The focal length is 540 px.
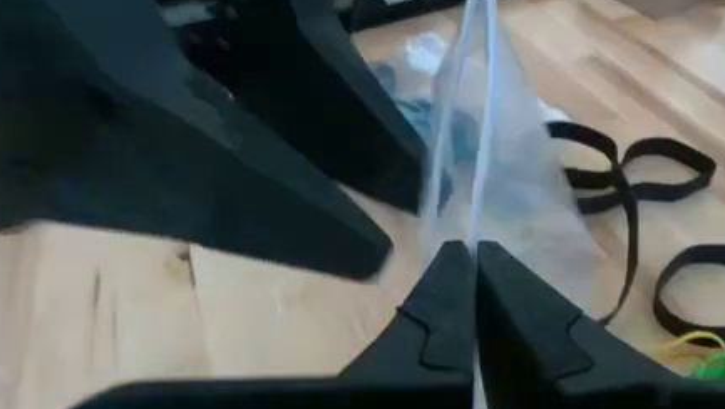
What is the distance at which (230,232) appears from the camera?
4.54 inches

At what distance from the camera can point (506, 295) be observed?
0.080m

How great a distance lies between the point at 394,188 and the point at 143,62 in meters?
0.061

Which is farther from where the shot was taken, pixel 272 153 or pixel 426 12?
pixel 426 12

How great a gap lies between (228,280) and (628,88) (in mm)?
322

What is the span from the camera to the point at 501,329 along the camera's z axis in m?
0.080

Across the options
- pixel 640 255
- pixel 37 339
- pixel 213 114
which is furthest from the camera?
pixel 37 339

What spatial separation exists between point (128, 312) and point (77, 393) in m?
0.047

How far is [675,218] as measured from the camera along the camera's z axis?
306mm

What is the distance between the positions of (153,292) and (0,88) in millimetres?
244

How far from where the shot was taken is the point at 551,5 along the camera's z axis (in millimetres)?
507

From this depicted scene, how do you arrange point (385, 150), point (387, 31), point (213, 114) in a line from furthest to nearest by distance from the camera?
point (387, 31)
point (385, 150)
point (213, 114)

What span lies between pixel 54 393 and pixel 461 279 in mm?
278

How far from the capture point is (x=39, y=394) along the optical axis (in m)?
0.293

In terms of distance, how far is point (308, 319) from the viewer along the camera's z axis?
0.299m

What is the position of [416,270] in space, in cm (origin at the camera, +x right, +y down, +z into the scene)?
(3.1, 3.7, 31.0)

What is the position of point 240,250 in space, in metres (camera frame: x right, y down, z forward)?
(-0.025, 0.009, 0.117)

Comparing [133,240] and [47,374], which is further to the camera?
[133,240]

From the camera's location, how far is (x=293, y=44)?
139 mm

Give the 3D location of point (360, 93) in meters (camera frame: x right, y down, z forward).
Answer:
(0.000, -0.027, 0.132)

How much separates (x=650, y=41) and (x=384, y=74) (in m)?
0.235

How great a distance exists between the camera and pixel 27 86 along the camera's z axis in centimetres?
10.4

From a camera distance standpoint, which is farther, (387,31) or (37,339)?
(387,31)
